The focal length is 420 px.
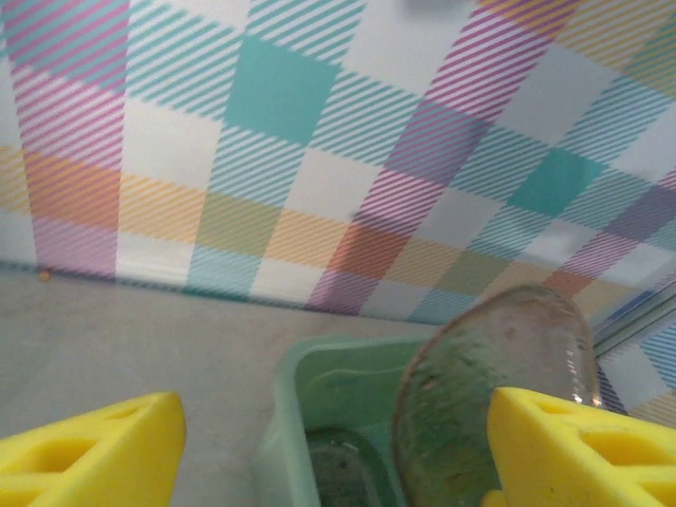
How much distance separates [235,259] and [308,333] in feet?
0.487

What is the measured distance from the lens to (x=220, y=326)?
54.0 cm

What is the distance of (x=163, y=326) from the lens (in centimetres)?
51.0

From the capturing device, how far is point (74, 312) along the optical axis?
0.480m

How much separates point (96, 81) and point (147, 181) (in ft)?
0.358

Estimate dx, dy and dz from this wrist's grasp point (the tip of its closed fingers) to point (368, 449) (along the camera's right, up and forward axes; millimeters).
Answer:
(42, -196, 397)

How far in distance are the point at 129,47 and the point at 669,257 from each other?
78.2 centimetres

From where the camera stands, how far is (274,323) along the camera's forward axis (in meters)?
0.576

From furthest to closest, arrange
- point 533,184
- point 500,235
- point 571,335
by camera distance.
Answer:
point 500,235 → point 533,184 → point 571,335

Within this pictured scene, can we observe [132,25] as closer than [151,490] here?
No

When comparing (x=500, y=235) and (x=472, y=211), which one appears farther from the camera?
(x=500, y=235)

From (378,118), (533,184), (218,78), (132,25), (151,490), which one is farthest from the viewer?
(533,184)

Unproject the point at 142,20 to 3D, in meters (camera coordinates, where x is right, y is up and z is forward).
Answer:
(-0.152, 0.187, 0.328)

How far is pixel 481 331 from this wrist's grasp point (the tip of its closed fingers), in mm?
143

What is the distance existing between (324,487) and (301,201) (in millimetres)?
319

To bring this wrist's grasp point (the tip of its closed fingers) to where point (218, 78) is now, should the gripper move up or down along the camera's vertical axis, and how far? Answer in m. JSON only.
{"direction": "up", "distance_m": 0.193}

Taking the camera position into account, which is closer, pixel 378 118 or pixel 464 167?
pixel 378 118

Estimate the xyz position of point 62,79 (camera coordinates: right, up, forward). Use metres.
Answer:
(-0.232, 0.151, 0.354)

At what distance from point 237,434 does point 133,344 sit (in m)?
0.160

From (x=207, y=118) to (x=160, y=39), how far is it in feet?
0.253

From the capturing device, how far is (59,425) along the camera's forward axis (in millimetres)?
74

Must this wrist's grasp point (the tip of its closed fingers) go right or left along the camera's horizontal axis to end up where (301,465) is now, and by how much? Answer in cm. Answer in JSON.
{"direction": "left", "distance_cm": 2.1}

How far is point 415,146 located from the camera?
44.4 cm

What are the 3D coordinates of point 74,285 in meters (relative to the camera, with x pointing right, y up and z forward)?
(-0.314, -0.038, 0.502)

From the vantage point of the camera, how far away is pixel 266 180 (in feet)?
1.494

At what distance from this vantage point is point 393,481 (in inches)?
18.61

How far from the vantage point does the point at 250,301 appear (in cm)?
60.7
